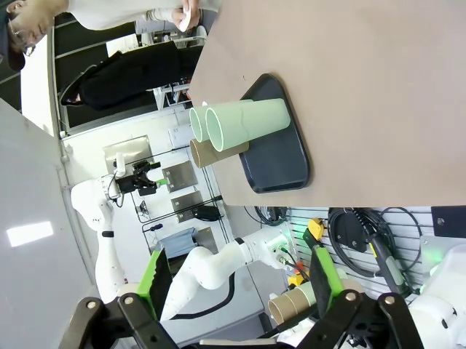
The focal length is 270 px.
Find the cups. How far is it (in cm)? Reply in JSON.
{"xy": [247, 123], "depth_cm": 48.5}
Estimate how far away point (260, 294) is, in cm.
455.6
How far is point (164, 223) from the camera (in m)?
4.012
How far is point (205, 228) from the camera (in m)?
4.196
